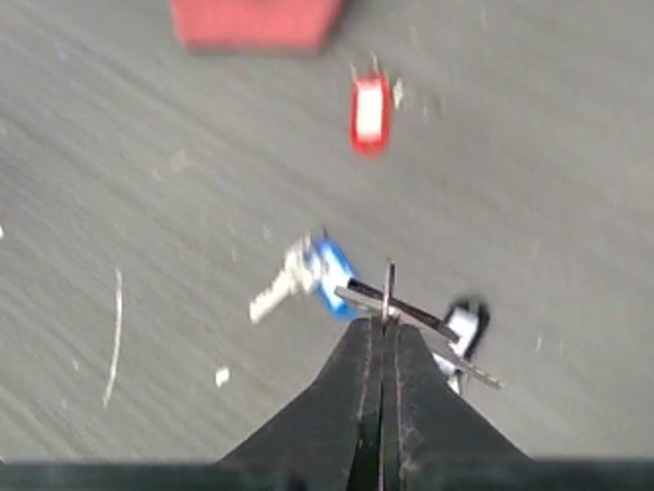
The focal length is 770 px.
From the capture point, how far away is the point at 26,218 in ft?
1.657

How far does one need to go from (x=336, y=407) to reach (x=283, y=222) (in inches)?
14.04

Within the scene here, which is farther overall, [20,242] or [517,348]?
[20,242]

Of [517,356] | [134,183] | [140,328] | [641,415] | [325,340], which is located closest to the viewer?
[641,415]

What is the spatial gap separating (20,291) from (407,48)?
27.9 cm

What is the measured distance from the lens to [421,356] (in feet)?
0.391

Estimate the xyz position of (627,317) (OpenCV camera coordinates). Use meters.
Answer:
(0.153, 0.036, 0.380)

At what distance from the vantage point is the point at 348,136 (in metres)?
0.457

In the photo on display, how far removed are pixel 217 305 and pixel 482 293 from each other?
151 millimetres

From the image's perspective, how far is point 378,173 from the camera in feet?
1.458

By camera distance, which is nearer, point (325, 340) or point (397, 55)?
point (325, 340)

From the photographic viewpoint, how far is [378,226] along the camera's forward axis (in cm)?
43.4

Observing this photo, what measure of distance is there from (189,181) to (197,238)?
0.038m

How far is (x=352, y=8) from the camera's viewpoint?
1.588ft

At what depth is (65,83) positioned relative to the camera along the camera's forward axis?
0.531 m

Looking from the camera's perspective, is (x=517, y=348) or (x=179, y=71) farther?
(x=179, y=71)

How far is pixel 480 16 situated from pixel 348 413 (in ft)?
1.328

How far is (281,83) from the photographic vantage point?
482 millimetres

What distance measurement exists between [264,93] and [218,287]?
0.125m

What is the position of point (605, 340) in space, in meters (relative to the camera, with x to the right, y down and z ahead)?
(0.141, 0.048, 0.380)

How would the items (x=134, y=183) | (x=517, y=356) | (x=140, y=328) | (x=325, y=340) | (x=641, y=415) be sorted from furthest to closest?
1. (x=134, y=183)
2. (x=140, y=328)
3. (x=325, y=340)
4. (x=517, y=356)
5. (x=641, y=415)

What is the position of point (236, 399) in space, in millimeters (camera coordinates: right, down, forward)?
(-48, 84, 427)

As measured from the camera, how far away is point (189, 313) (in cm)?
45.2
